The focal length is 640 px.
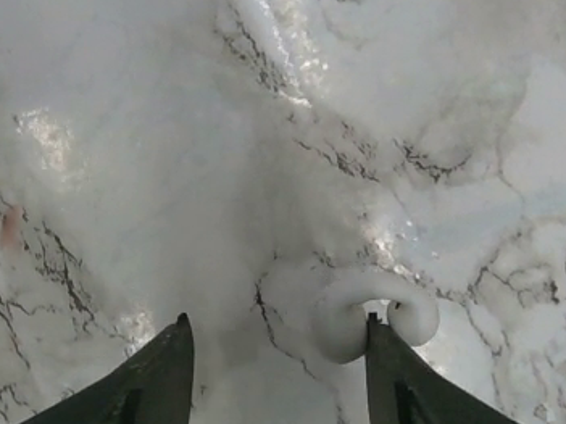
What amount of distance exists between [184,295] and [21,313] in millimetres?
45

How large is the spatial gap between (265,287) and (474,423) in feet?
0.320

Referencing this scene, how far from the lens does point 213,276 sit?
17.6 cm

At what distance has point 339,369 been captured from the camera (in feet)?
0.592

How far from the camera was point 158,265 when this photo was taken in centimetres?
17.5

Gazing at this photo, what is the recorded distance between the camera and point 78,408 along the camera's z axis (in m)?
0.095

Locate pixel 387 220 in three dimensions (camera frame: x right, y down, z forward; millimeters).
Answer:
(29, 2, 177)

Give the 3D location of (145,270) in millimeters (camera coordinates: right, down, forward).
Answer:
(-38, 16, 175)

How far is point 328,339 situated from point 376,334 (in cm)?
4.2

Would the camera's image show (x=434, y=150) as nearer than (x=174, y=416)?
No

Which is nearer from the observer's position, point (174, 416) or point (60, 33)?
point (174, 416)

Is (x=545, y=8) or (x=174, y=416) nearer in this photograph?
(x=174, y=416)

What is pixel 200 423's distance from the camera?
180mm

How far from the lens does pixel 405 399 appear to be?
96mm

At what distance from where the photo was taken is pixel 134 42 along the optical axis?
6.67 inches

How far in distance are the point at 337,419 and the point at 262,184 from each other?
72 mm

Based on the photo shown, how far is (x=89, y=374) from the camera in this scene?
0.178 m

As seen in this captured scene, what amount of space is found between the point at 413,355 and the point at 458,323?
0.220 ft

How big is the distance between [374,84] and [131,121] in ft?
0.216

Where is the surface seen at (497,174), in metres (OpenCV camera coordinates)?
(0.060, -0.010, 0.177)

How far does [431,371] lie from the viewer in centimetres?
10.9
